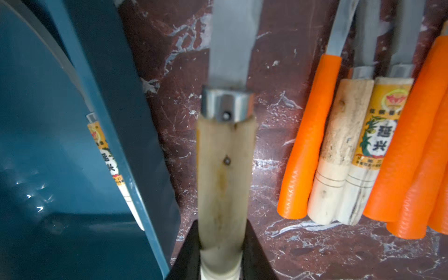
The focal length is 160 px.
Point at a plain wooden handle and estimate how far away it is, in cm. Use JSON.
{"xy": [353, 93], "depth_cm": 11.7}
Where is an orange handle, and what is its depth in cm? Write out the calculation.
Position in the image: (304, 158)
Opposite edges: (289, 218), (327, 54)
Apparent size = √((327 - 289)² + (218 - 54)²) = 168 px
Physical size ≈ 14.3 cm
Depth = focal length · physical size / apparent size = 160 · 14.3 / 168 = 13.6 cm
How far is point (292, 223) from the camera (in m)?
0.192
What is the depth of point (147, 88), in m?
0.151
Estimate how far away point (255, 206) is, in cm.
18.9
